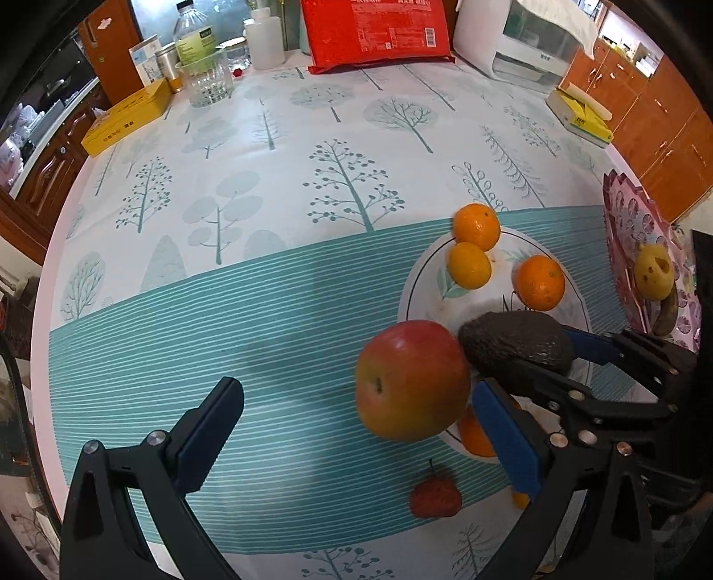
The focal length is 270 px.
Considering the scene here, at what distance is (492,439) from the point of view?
0.084 metres

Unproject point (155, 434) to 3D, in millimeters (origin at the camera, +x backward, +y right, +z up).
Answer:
(-63, -64, -42)

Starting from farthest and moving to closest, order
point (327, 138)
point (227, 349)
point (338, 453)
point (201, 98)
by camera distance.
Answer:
point (201, 98) > point (327, 138) > point (227, 349) > point (338, 453)

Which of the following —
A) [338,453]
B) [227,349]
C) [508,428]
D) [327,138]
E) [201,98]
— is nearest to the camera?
[508,428]

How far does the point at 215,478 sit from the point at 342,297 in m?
0.167

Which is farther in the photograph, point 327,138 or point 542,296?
point 327,138

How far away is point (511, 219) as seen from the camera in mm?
232

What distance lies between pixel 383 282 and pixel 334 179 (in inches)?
4.43

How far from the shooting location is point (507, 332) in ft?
0.469

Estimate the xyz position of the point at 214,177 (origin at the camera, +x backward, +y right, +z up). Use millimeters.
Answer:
(-238, -147, 131)

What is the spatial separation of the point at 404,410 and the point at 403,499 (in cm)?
8.9

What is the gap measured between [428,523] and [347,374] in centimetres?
13.0

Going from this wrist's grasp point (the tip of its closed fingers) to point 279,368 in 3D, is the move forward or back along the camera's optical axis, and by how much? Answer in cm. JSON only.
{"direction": "forward", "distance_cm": 5.0}

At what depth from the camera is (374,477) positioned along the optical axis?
15.8 centimetres

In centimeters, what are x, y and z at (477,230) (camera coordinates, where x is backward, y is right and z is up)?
(-19.0, 9.4, 5.5)

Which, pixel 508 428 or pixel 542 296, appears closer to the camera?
pixel 508 428

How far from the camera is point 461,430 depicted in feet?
0.544

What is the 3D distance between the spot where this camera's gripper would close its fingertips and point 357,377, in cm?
2.1

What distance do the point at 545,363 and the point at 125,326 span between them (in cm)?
32.2

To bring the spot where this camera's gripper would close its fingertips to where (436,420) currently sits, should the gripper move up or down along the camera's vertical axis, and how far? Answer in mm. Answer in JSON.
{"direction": "down", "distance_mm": 25}

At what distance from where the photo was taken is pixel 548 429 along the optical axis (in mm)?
167

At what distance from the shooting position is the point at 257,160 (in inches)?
9.67

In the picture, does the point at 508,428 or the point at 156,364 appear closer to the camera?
the point at 508,428

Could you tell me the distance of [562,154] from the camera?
0.288m

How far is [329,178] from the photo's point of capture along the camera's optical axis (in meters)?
0.237

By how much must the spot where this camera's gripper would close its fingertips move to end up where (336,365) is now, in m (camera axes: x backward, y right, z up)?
(-0.052, -0.012, -0.008)

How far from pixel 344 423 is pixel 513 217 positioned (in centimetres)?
24.2
